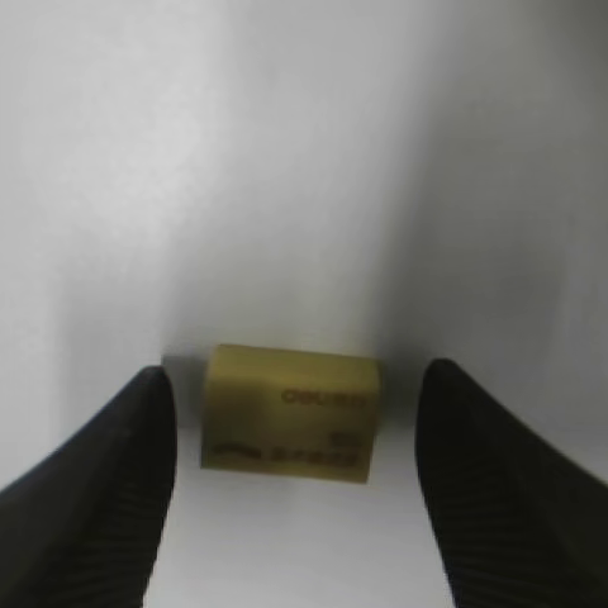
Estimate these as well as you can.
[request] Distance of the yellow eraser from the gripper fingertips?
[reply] around 1.3 centimeters
